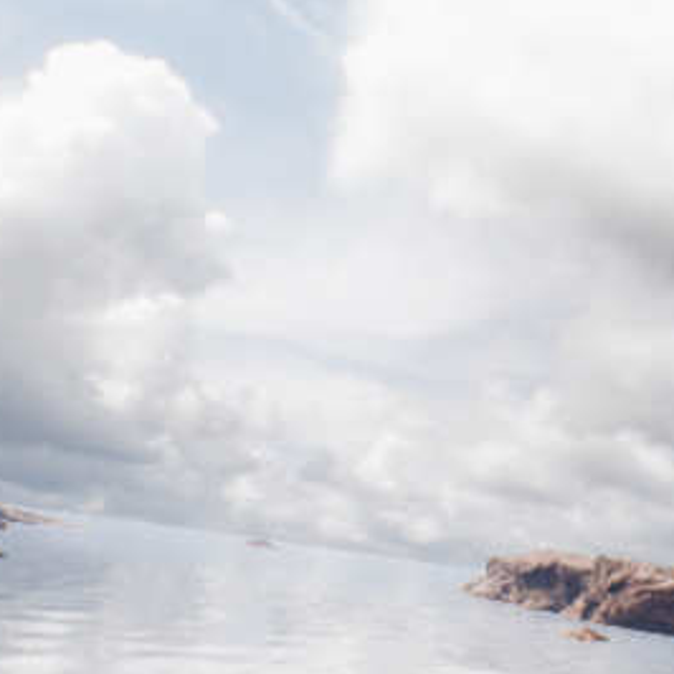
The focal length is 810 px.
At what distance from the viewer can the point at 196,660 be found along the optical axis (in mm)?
73288

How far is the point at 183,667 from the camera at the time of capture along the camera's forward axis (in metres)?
69.4

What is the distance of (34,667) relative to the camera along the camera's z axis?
6346 cm

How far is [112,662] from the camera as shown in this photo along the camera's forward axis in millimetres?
68337

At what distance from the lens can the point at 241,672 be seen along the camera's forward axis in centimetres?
6984
